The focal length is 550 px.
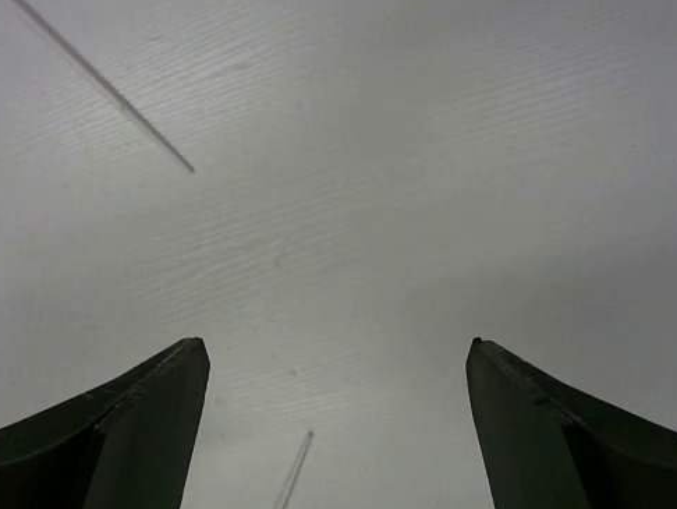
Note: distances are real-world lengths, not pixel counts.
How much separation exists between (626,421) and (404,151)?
228mm

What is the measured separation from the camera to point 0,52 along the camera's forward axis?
1.036ft

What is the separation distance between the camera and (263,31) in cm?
29.5

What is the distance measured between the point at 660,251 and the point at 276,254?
0.209 meters

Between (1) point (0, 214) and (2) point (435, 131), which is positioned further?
(1) point (0, 214)

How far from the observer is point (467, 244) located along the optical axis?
0.997 ft

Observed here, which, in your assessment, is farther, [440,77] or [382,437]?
[382,437]

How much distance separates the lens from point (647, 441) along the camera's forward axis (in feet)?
0.249

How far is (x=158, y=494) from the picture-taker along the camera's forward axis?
11.0 centimetres

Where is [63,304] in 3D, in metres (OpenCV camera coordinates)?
(-0.174, 0.032, 0.344)

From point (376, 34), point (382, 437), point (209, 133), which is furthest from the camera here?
point (382, 437)

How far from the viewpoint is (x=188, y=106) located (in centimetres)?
30.9

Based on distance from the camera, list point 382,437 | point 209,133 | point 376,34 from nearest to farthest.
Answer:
point 376,34, point 209,133, point 382,437

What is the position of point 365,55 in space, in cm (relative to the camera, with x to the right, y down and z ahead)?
(1.4, -10.4, 29.1)

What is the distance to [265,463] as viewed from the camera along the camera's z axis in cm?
34.9

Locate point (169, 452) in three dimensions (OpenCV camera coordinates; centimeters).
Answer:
(-3.7, 4.3, 11.7)

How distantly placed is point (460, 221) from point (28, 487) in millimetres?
263

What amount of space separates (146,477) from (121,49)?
270mm

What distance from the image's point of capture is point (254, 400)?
0.340 m

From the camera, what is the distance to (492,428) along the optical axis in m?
0.124

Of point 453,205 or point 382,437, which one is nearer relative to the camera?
point 453,205

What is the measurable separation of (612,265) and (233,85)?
0.748 feet

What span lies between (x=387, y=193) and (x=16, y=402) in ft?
0.939
